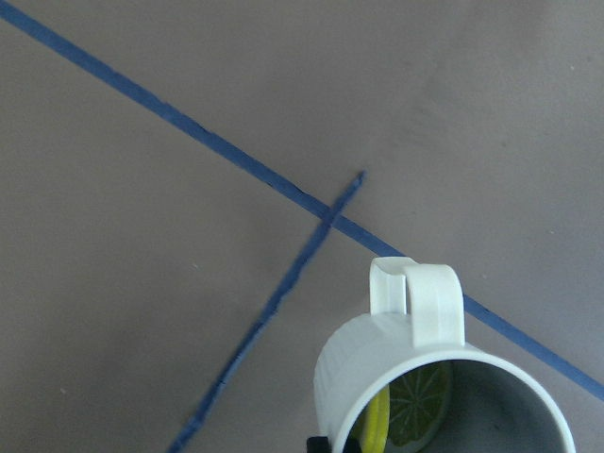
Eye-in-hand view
Need depth of the spot at pixel (338, 385) from the camera. Answer in cm. Roughly is fine.

about 18 cm

Need depth of the spot at pixel (227, 181) from the camera. Answer in cm. Roughly is fine.

about 28 cm

Need depth of the spot at pixel (296, 401) from the camera. Answer in cm. Roughly is fine.

about 30 cm

Need depth of the spot at pixel (89, 21) from the camera. Answer in cm. Roughly is fine.

about 27 cm

Need depth of the spot at pixel (368, 208) from the camera. Answer in cm. Roughly is fine.

about 30 cm

